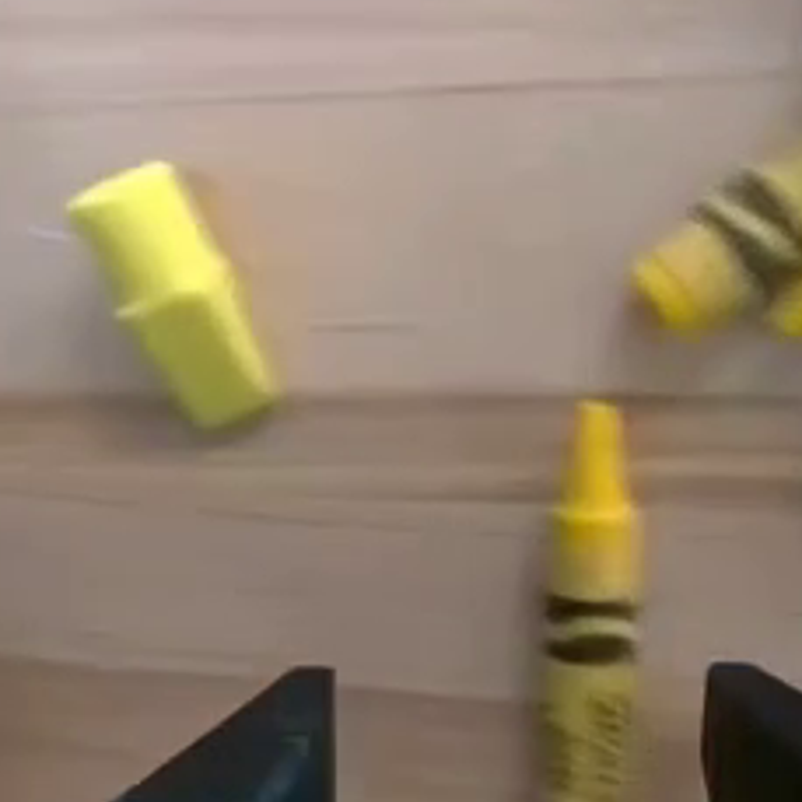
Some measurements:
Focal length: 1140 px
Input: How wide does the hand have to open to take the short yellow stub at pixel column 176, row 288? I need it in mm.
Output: ~12 mm
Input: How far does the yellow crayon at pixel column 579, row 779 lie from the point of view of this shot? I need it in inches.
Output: ~4.4 in
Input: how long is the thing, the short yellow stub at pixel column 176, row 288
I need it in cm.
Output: ~2.5 cm
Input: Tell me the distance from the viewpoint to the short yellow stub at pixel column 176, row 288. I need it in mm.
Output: ~105 mm
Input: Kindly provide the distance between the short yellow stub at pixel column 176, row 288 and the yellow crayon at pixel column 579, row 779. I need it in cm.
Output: ~6.1 cm
